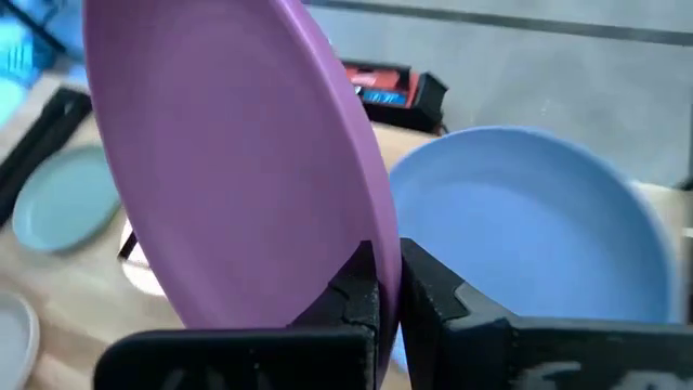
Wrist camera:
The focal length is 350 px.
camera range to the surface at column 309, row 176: 124 millimetres
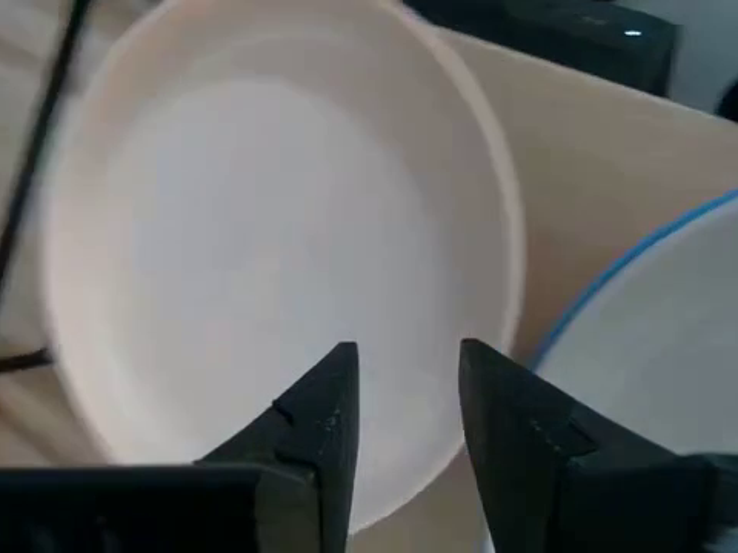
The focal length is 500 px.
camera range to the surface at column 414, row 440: 166 millimetres
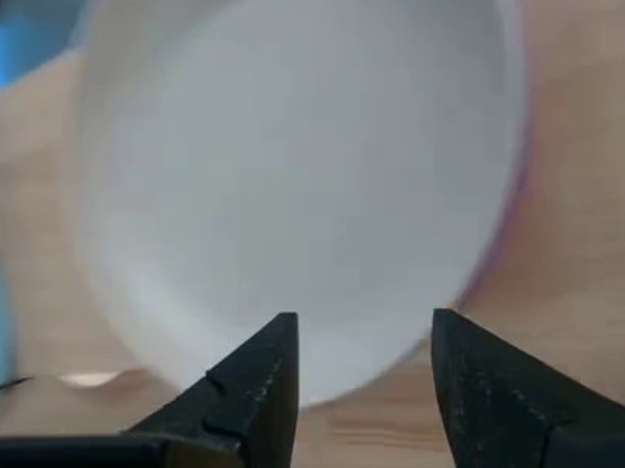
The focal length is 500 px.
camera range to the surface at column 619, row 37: 168 millimetres
